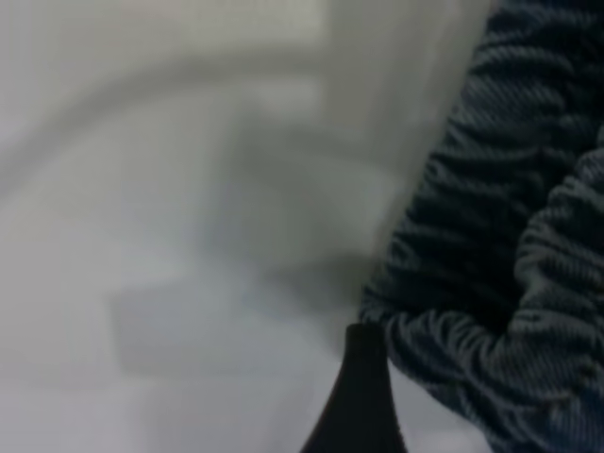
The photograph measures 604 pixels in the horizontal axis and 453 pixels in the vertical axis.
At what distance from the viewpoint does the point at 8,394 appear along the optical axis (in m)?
0.120

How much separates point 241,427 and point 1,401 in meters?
0.050

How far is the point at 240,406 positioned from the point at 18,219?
0.059 meters

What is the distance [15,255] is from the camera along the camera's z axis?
112 mm

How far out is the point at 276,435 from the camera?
0.128m

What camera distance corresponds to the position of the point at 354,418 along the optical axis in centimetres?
9.1

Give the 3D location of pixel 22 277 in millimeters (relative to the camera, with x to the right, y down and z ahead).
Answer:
(-56, 9, 114)

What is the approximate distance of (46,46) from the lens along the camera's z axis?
102mm

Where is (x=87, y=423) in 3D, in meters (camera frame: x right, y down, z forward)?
(-0.047, 0.041, 0.125)

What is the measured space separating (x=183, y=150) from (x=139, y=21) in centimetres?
2.4

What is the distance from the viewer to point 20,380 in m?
0.120

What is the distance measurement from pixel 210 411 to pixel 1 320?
46 millimetres

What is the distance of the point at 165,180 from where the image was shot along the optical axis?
11.1 cm

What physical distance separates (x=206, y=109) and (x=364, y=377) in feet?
0.186

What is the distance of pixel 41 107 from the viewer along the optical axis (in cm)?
10.5

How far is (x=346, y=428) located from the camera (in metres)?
0.088

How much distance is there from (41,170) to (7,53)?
21 mm

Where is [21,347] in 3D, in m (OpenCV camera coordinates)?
(-0.058, 0.023, 0.118)
